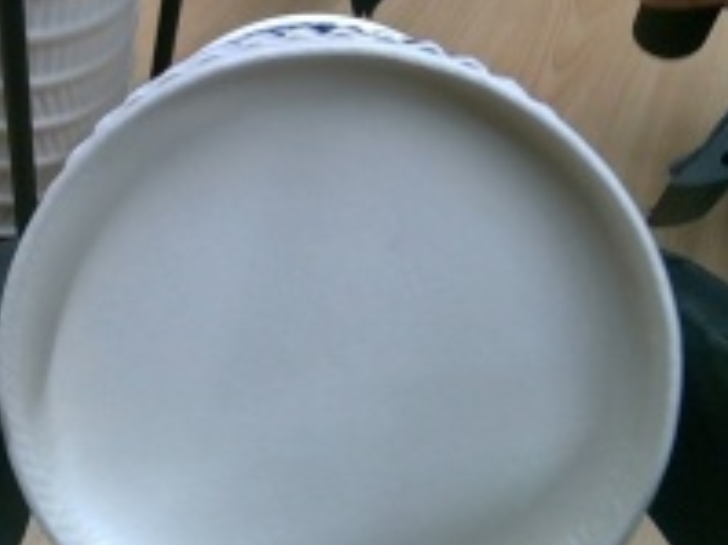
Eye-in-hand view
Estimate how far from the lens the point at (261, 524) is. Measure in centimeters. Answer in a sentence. The point at (261, 524) has a depth from the camera of 7.7 cm.
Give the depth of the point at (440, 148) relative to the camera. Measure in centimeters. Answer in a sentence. The range from the camera to the point at (440, 148) is 7.2 cm.
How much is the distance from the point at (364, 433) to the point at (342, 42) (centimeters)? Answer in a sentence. The distance from the point at (364, 433) to the point at (342, 42) is 3.6 cm.
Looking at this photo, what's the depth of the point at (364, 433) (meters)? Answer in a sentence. Along the camera's viewing axis, the point at (364, 433) is 0.077 m out.
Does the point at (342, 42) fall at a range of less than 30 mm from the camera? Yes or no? No.
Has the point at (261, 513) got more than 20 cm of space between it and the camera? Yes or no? No.
